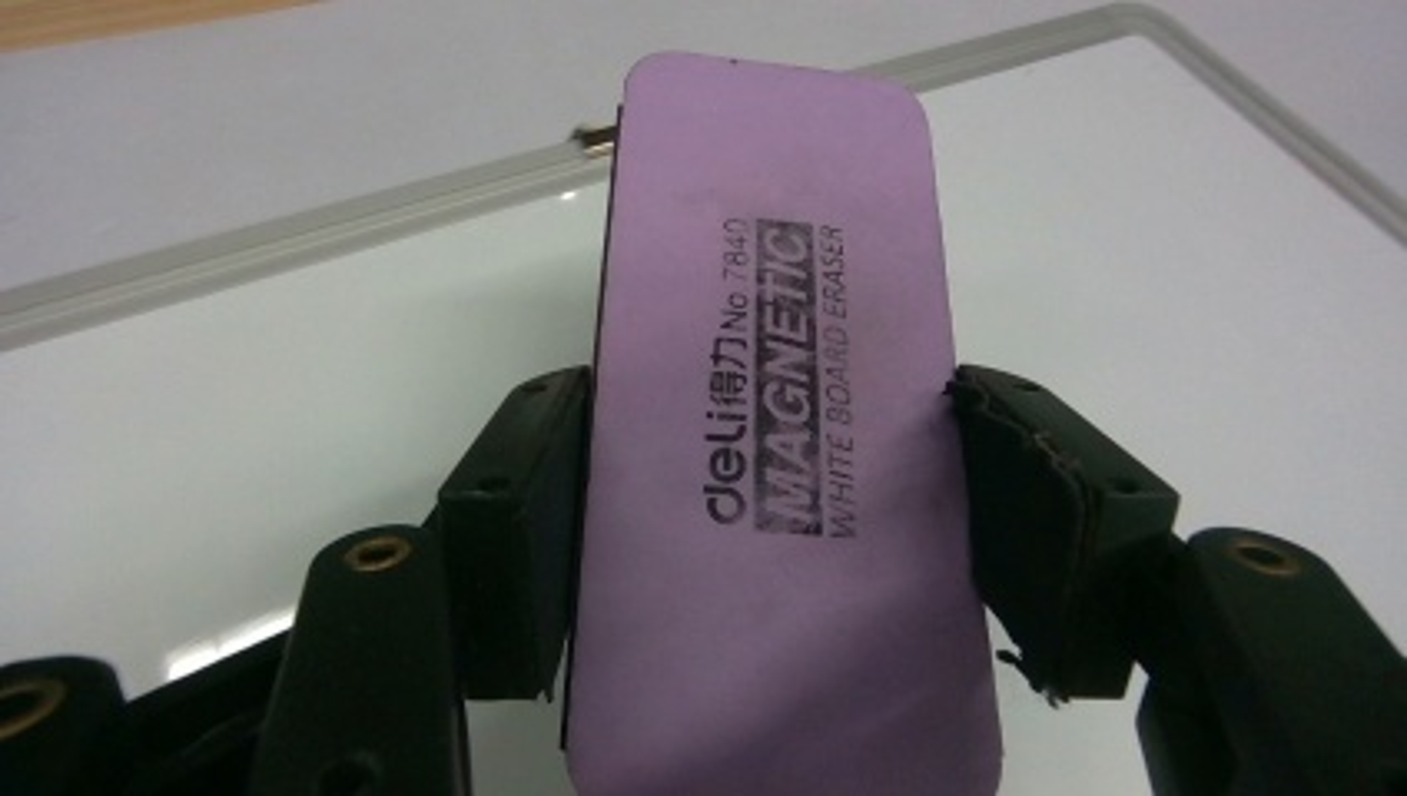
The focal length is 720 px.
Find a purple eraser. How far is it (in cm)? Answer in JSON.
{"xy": [784, 655], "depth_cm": 7.8}
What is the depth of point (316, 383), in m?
0.171
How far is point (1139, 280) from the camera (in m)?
0.215
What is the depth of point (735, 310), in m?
0.093
